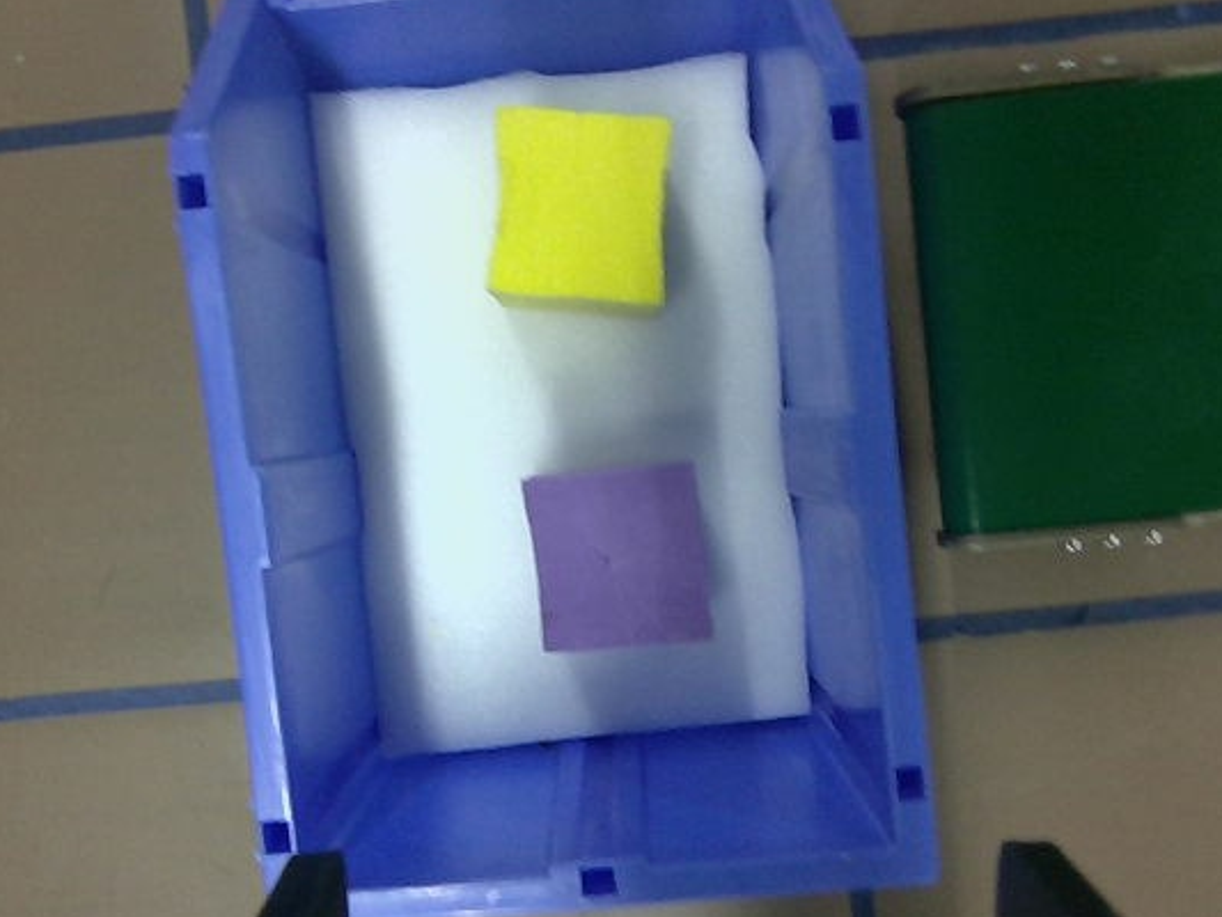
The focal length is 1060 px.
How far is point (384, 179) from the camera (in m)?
0.413
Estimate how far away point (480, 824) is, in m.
0.360
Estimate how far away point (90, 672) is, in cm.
46.3
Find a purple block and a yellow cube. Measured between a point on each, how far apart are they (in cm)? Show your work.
Purple block: at (617, 530), depth ≈ 35.7 cm
Yellow cube: at (583, 175), depth ≈ 34.9 cm
Offset in the image plane ≈ 11.8 cm
Depth offset = 35.7 - 34.9 = 0.8 cm
Total distance = √(offset in the image plane² + depth offset²) = √(11.8² + 0.8²) = 11.8 cm
